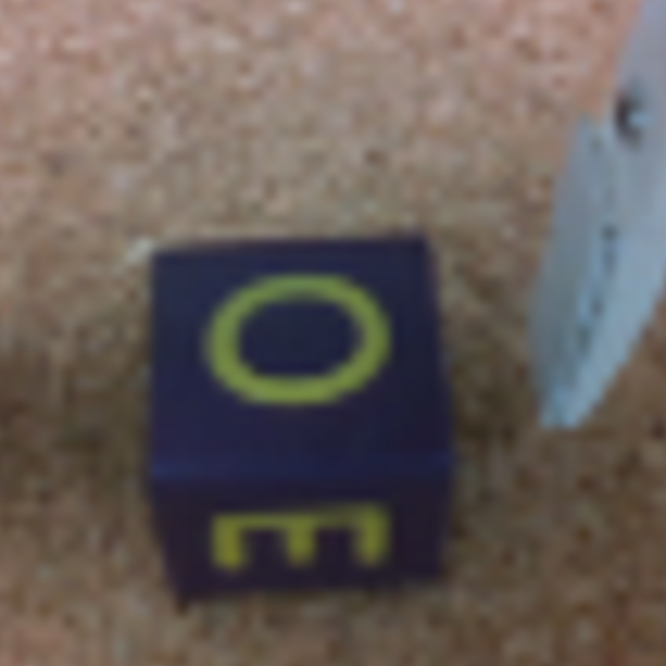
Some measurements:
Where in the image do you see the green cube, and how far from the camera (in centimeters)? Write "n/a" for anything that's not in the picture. n/a
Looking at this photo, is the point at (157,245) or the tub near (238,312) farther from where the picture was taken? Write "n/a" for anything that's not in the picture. n/a
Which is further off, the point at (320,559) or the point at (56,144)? The point at (56,144)
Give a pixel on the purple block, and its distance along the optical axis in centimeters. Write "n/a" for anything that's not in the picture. (307,420), 14.6 cm
